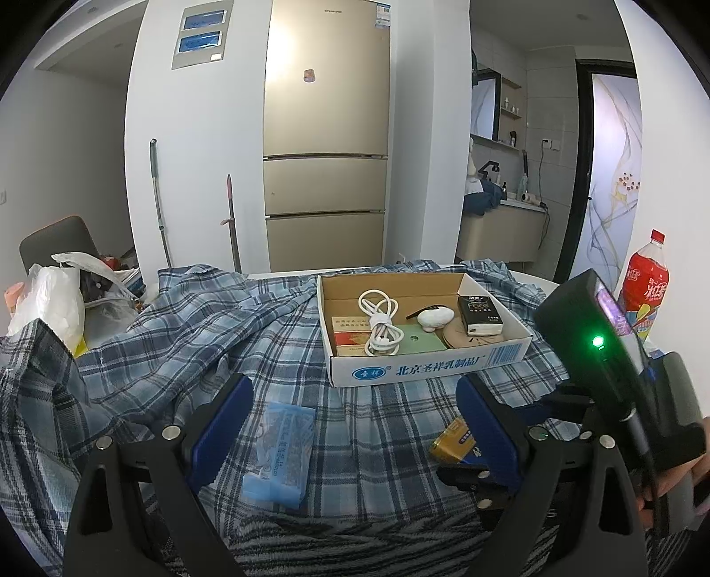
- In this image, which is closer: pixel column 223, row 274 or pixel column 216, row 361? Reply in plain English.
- Pixel column 216, row 361.
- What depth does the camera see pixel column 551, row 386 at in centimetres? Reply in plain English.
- 25.1cm or so.
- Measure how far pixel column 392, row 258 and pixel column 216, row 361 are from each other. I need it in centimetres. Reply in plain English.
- Just about 161.7cm.
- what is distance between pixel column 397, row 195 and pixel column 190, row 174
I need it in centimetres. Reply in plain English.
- Roughly 126.6cm in a straight line.
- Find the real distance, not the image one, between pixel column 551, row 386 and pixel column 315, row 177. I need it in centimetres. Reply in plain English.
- About 106.2cm apart.
